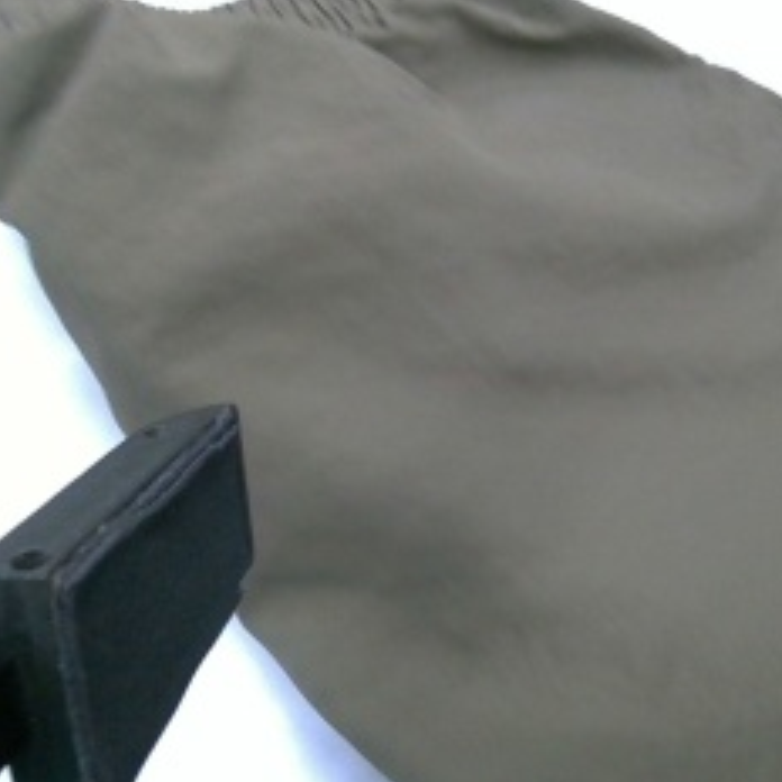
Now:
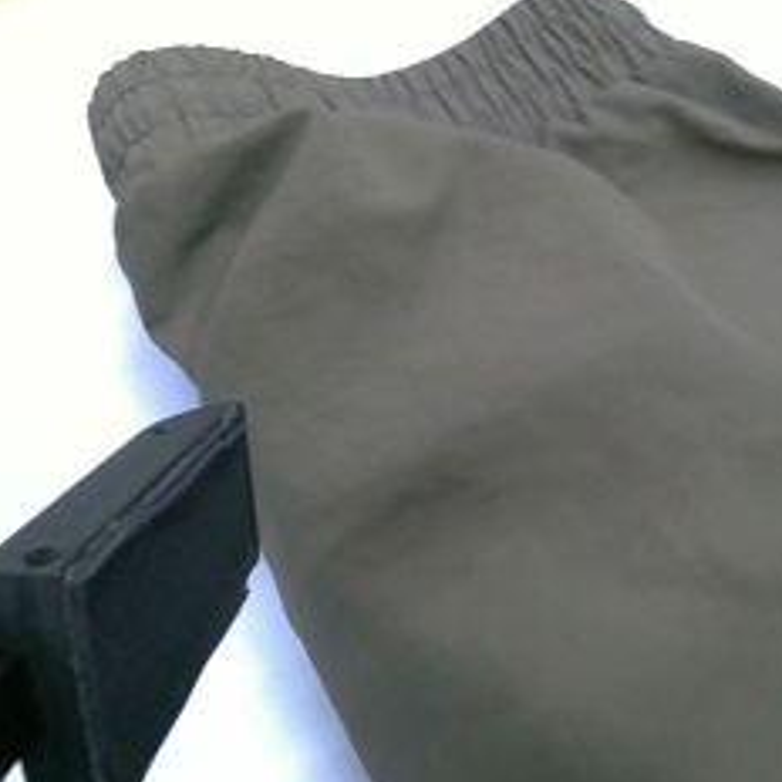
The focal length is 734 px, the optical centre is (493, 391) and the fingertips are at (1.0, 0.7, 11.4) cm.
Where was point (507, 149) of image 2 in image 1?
[289, 30]
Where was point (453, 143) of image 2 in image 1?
[239, 25]
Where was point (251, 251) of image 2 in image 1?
[64, 116]
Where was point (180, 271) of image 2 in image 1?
[10, 149]
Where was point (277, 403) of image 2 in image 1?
[93, 235]
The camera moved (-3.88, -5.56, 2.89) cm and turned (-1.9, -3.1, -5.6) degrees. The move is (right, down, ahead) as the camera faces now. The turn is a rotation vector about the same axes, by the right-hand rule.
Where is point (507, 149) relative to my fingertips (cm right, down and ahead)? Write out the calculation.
In image 1: (289, 30)
Lens distortion: small
With the camera's turn undone = (289, 30) rotated by (1.9, 3.1, 5.6) degrees = (365, -13)
Shift in y = -13 - 149 = -162 px
Pixels from centre = -13 - 391 = -404 px
Depth = (focal length * move down - pixels from centre * move ahead) / shift = (734 * (-5.56) - (-404) * 2.89) / (-162) = (-4081.04 - (-1167.56)) / (-162) = -2913.48 / (-162) = 18.0 cm
Right of the camera = (x - centre x) * depth / focal length = (507 - 493) * 18.0 / 734 = 0.3 cm
Down from the camera = (y - centre y) * depth / focal length = (149 - 391) * 18.0 / 734 = -5.9 cm
Offset = (right, down, depth) - fingertips = (0.3, -5.9, 18.0) - (1.0, 0.7, 11.4) = (-0.7, -6.6, 6.6) cm
Between the fingers? no
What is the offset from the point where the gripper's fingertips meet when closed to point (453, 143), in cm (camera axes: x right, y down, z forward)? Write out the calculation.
In image 1: (239, 25)
Lens distortion: small
With the camera's turn undone = (239, 25) rotated by (1.9, 3.1, 5.6) degrees = (316, -21)
Shift in y = -21 - 143 = -164 px
Pixels from centre = -21 - 391 = -412 px
Depth = (focal length * move down - pixels from centre * move ahead) / shift = (734 * (-5.56) - (-412) * 2.89) / (-164) = (-4081.04 - (-1190.68)) / (-164) = -2890.36 / (-164) = 17.6 cm
Right of the camera = (x - centre x) * depth / focal length = (453 - 493) * 17.6 / 734 = -1.0 cm
Down from the camera = (y - centre y) * depth / focal length = (143 - 391) * 17.6 / 734 = -5.9 cm
Offset = (right, down, depth) - fingertips = (-1.0, -5.9, 17.6) - (1.0, 0.7, 11.4) = (-2.0, -6.6, 6.2) cm
Between the fingers? no
